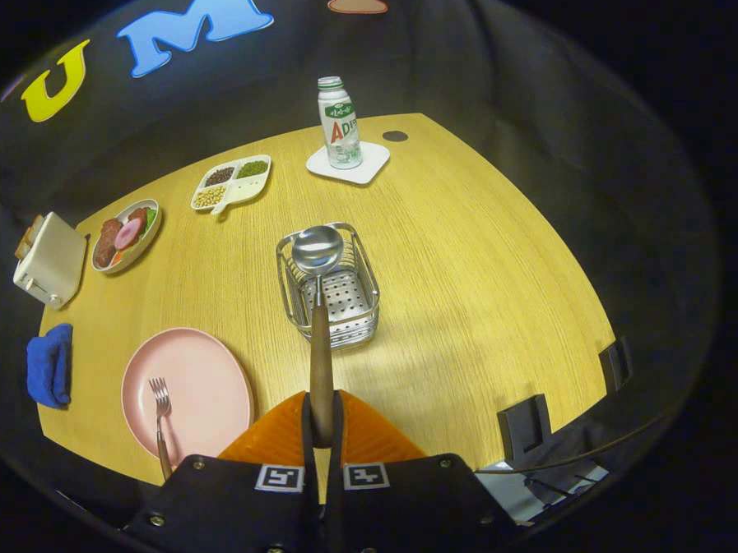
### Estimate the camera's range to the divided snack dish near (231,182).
The z-distance from the camera to the divided snack dish near (231,182) is 0.422 m.

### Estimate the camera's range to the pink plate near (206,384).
The z-distance from the camera to the pink plate near (206,384) is 0.231 m.

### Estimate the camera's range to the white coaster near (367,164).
The z-distance from the camera to the white coaster near (367,164) is 0.438 m.

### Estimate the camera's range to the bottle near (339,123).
The z-distance from the camera to the bottle near (339,123) is 0.348 m.

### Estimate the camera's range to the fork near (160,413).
The z-distance from the camera to the fork near (160,413) is 0.198 m.

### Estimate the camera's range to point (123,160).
The z-distance from the camera to point (123,160) is 0.387 m.

